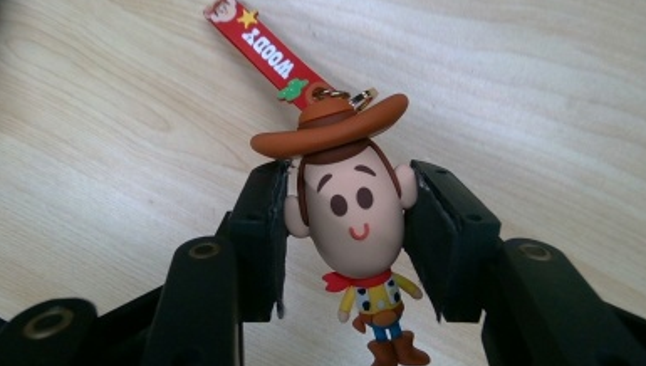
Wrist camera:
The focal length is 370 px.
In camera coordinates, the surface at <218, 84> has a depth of 20 cm.
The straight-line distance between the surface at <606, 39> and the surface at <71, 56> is 29 cm.
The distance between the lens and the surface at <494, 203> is 19 cm.
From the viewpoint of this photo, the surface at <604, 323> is 5 cm away.
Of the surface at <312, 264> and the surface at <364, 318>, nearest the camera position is the surface at <364, 318>.
